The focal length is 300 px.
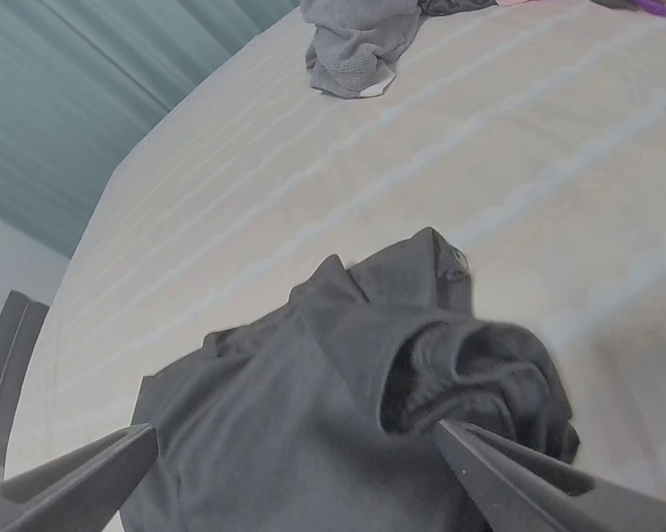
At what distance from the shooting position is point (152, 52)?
1.09 meters

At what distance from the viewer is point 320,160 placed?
29.4 centimetres

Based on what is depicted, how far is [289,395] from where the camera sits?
162mm

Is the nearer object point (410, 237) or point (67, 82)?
point (410, 237)

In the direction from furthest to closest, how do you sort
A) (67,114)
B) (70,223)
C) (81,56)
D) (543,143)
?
(70,223)
(67,114)
(81,56)
(543,143)

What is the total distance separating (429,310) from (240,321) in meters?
0.15

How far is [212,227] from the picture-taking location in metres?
0.34

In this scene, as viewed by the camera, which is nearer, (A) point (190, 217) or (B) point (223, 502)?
(B) point (223, 502)

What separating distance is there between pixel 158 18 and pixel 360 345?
159.7 centimetres

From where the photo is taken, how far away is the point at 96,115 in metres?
1.22

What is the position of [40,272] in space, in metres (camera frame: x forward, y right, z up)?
(1.659, -2.168, -0.027)

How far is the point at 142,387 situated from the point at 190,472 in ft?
0.45

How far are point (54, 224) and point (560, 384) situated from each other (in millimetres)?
2589

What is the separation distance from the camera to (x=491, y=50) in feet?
0.82

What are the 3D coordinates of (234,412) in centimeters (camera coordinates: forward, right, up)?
(16.4, -5.7, -8.8)

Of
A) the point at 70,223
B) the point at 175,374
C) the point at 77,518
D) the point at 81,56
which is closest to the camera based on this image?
the point at 77,518

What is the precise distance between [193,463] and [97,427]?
0.25 meters

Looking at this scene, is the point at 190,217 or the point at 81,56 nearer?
the point at 190,217

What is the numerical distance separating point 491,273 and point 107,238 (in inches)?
30.97

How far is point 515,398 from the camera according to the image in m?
0.11

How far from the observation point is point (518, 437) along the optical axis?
4.18 inches

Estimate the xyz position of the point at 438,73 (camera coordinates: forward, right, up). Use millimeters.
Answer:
(271, 109, 189)

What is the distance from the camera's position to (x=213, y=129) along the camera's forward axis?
1.818 feet
